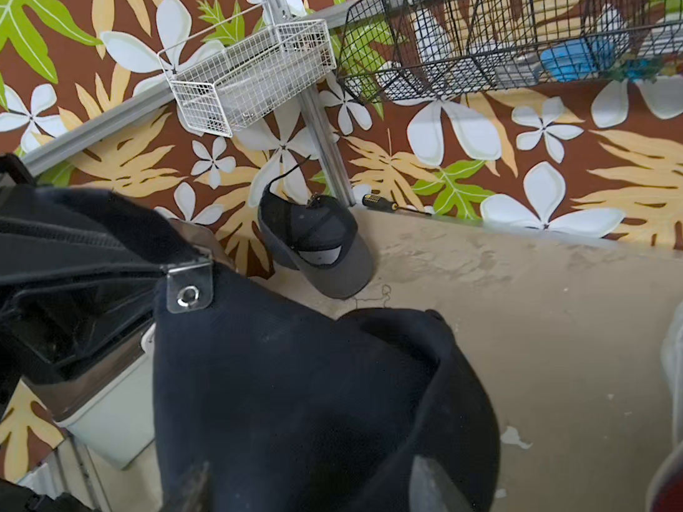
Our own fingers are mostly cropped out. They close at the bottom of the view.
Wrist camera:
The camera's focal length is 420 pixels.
Question: Gripper-to-buckle at (188, 289) alignment offset, please.
Answer: Left by 4.2 cm, up by 1.1 cm.

Question: Along the gripper's pointing direction, would the buckle at (188, 289) lie beyond a 3 cm advance? Write 1 for yes and 0 for no.
Answer: 1

